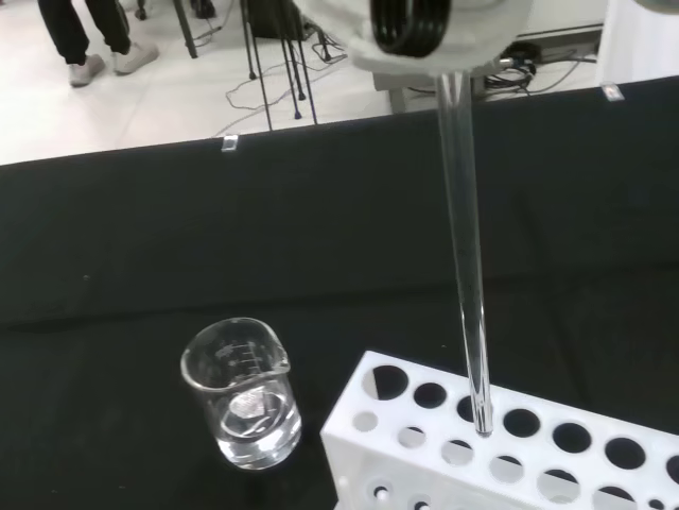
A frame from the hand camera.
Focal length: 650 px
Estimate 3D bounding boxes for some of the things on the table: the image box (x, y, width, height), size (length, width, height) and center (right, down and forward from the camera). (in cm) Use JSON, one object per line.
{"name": "clear glass beaker", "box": [180, 318, 121, 152], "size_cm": [6.9, 6.6, 9.6], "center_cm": [-6.9, 10.6, 48.4]}

